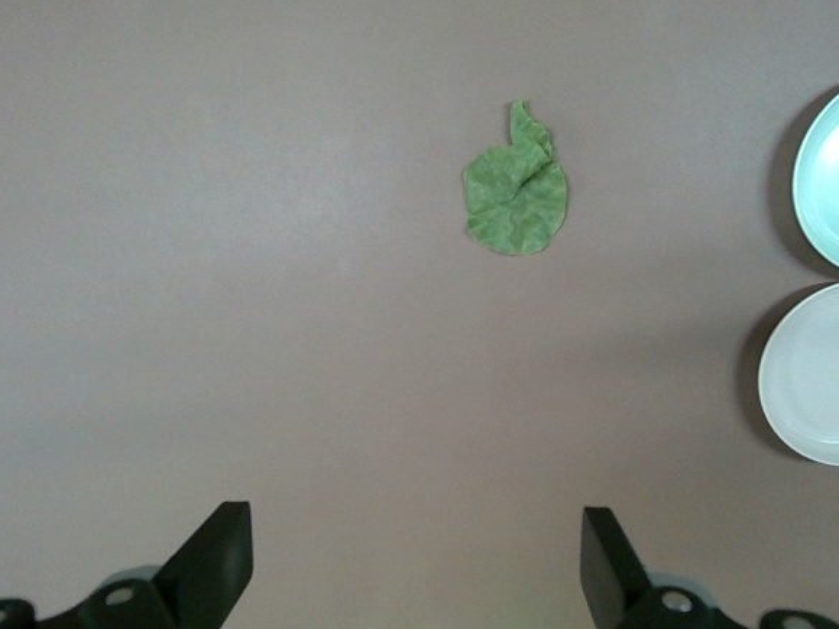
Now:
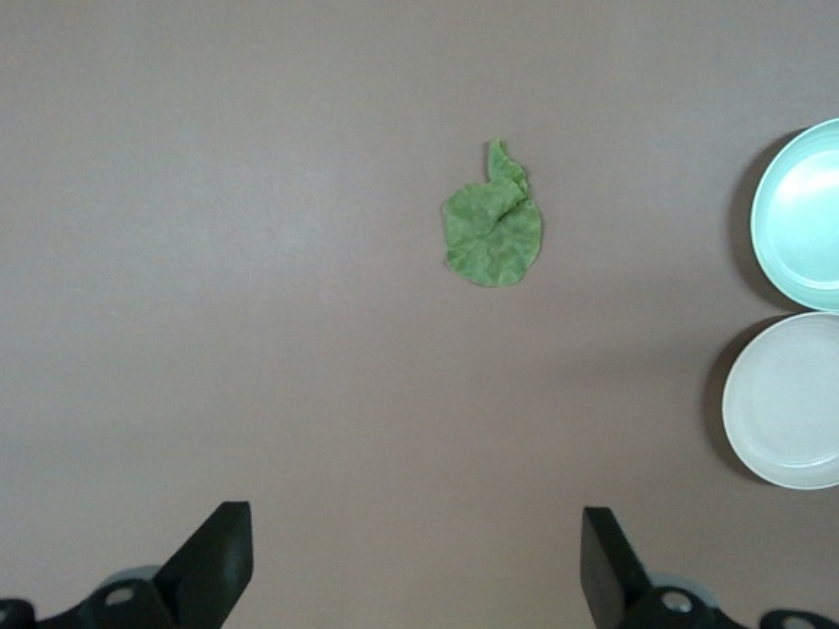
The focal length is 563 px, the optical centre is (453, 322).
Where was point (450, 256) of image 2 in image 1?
[471, 224]
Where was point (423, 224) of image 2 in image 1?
[443, 191]
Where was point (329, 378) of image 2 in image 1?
[348, 351]
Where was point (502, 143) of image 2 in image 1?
[525, 104]
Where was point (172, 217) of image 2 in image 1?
[188, 188]
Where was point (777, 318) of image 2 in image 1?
[819, 286]
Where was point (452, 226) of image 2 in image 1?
[473, 192]
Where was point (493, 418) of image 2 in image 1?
[518, 392]
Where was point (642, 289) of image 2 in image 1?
[674, 257]
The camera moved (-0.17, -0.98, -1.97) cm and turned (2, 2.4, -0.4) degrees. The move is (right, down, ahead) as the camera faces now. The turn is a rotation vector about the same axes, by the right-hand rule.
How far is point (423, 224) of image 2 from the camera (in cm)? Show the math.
Same point in image 1: (443, 191)
Lens distortion: small
Corrected for the turn = (443, 191) rotated by (-2, -2.4, 0.4) degrees = (420, 211)
Disparity in y = 211 - 224 = -13 px
Pixels from centre = 211 - 322 = -111 px
Depth = (focal length * move down - pixels from centre * move ahead) / disparity = (563 * (-0.98) - (-111) * (-1.97)) / (-13) = (-551.74 - 218.67) / (-13) = -770.41 / (-13) = 59.3 cm
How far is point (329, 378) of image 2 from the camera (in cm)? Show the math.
Same point in image 1: (348, 351)
Lens distortion: small
Corrected for the turn = (348, 351) rotated by (-2, -2.4, 0.4) degrees = (323, 370)
Disparity in y = 370 - 378 = -8 px, too small to triangulate
Estimated depth: about 62.7 cm
